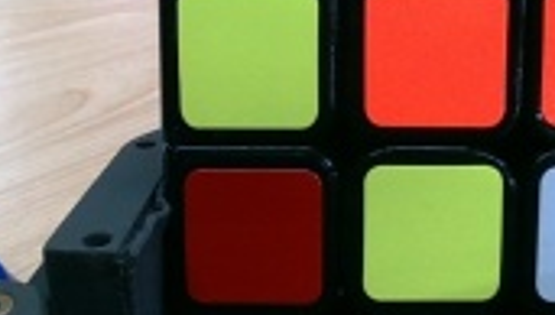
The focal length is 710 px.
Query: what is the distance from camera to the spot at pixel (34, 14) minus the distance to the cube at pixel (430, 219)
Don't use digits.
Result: twenty-six centimetres
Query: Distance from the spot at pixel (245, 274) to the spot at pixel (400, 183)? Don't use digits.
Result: two centimetres
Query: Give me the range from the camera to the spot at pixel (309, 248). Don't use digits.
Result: eight centimetres
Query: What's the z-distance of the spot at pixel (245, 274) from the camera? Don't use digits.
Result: eight centimetres
